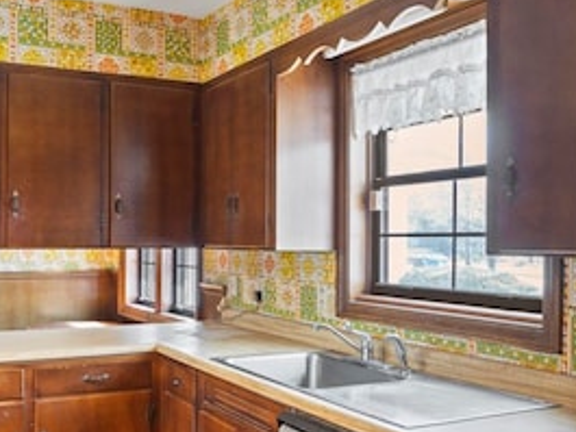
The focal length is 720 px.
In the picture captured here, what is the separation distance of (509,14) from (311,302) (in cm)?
150

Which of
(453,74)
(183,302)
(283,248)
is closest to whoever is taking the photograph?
(453,74)

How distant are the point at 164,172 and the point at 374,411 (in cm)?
194

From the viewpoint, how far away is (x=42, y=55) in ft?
10.7

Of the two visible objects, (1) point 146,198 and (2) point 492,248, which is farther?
(1) point 146,198

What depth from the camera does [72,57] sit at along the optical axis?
3356mm

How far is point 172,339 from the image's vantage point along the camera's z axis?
10.1 ft

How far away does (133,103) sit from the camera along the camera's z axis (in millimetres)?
3434

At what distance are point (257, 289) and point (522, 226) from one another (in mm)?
1774

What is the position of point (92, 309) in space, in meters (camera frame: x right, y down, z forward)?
(-1.41, 0.67, 5.02)

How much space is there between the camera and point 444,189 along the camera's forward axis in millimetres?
2600

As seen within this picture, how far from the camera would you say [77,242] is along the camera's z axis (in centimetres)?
326

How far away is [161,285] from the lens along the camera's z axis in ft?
14.5

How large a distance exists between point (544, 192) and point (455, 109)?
27.8 inches

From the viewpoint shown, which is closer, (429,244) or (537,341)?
(537,341)

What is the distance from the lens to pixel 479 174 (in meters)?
2.44

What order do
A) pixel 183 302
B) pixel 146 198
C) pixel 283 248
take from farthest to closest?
pixel 183 302 > pixel 146 198 > pixel 283 248

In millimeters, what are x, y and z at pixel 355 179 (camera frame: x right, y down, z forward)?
(256, -143, 2917)

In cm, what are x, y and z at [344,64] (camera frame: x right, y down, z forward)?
(22, -61, 297)

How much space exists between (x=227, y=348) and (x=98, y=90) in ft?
4.58

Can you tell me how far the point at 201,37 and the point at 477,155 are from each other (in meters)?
1.79

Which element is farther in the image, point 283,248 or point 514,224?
point 283,248

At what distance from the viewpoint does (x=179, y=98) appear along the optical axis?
3560 mm
